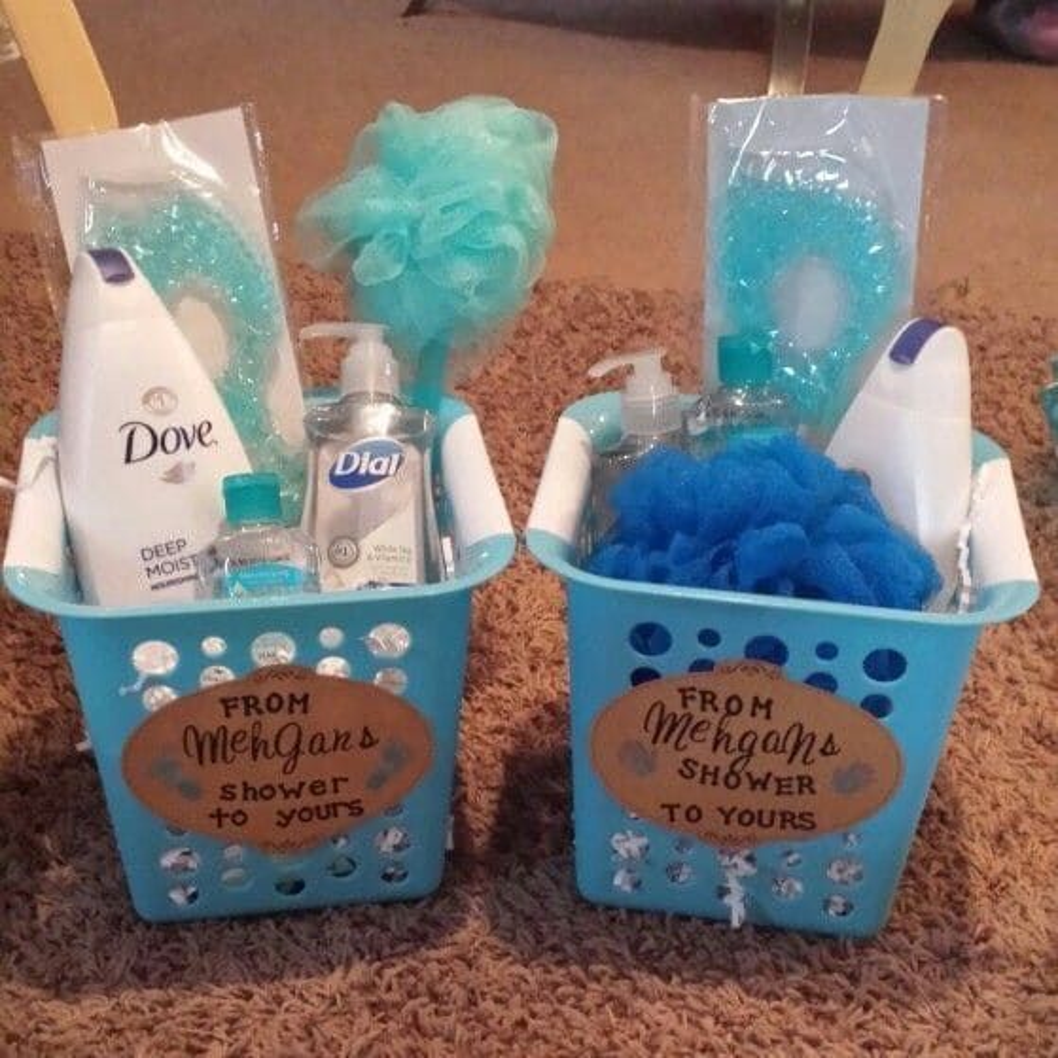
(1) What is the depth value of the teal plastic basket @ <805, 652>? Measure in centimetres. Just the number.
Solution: 106.6
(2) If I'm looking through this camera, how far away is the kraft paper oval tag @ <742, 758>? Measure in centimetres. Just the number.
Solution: 110.1
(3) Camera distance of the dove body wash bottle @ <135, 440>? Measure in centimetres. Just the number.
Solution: 114.4
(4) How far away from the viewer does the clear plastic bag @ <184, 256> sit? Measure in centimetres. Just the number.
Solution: 121.9
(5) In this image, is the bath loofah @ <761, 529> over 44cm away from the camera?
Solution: yes
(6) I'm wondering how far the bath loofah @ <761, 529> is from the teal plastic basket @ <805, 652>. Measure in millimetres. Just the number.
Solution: 64
